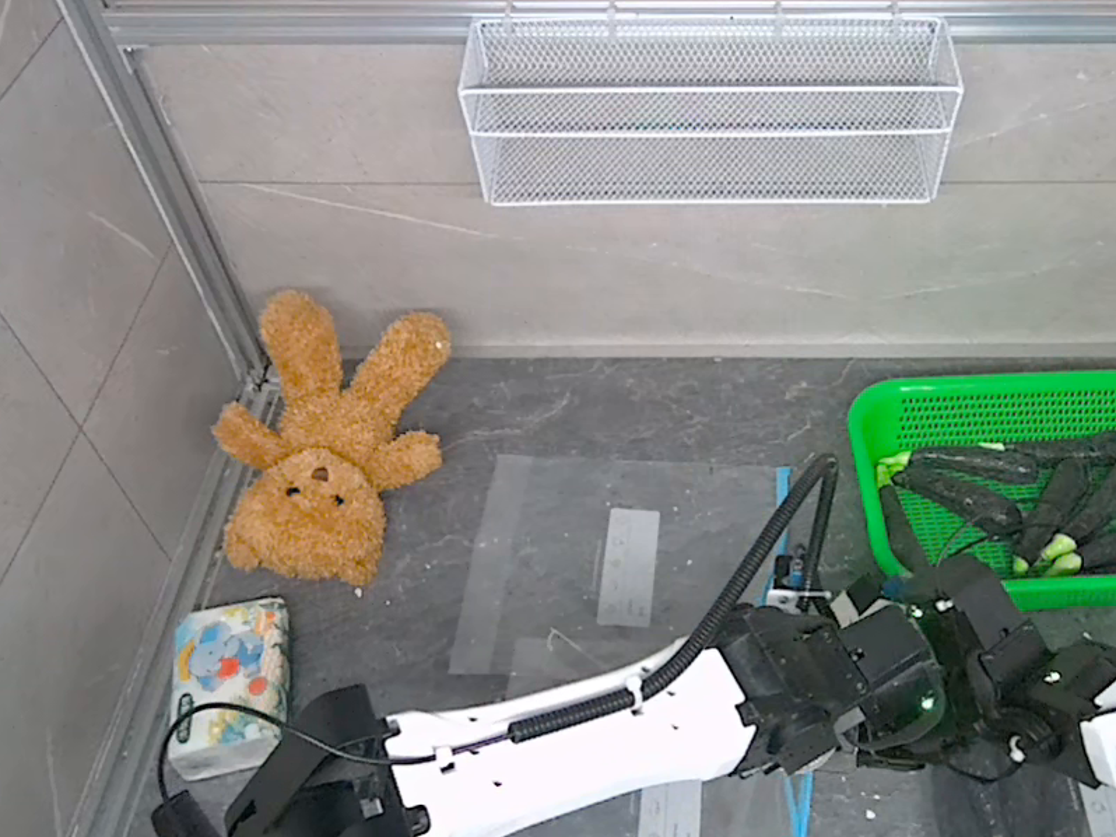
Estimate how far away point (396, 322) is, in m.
1.108
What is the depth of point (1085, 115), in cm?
103.0
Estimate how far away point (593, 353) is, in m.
1.235
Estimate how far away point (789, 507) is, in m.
0.596
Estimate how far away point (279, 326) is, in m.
1.079
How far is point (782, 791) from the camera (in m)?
0.784
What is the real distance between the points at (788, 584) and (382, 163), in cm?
64.8
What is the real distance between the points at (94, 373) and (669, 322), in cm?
60.8
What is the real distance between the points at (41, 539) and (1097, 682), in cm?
83.8
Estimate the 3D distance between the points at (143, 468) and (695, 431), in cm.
56.5
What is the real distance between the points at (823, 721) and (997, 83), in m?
0.710
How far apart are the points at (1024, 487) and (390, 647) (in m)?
0.672
